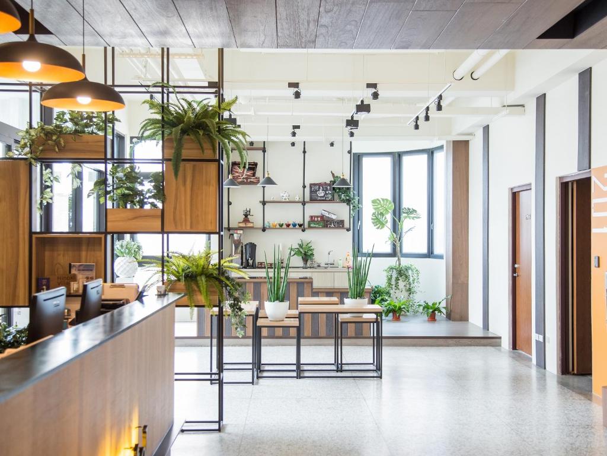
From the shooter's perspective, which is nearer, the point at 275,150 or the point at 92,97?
the point at 92,97

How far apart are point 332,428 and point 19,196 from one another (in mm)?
3170

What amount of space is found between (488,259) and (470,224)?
3.36 ft

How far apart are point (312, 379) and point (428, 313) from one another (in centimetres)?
405

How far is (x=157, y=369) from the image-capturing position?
330 cm

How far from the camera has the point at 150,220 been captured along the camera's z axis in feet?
13.9

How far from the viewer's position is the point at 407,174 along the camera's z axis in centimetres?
1078

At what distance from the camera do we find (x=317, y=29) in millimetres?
3465

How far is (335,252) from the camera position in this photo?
10.0 m

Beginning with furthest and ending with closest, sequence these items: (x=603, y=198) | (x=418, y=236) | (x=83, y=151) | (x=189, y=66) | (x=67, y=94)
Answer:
1. (x=418, y=236)
2. (x=189, y=66)
3. (x=603, y=198)
4. (x=83, y=151)
5. (x=67, y=94)

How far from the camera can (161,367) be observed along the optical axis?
134 inches

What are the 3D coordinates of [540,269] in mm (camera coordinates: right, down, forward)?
(2887, 508, 6504)

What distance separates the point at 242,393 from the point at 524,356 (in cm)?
397

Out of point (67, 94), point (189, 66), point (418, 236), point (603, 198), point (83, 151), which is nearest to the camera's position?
point (67, 94)

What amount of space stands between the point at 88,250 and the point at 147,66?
366 centimetres

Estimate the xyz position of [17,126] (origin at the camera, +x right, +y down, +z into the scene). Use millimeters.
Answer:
(-3066, -1084, 5734)

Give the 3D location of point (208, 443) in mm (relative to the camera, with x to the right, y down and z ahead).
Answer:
(-726, 1655, 4109)

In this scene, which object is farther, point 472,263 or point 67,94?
point 472,263

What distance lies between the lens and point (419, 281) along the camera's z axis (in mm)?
10492

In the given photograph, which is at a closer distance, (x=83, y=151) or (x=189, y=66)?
(x=83, y=151)

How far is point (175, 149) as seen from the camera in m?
4.09

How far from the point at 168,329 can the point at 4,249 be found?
65.3 inches

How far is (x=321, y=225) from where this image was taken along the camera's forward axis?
9.90 meters
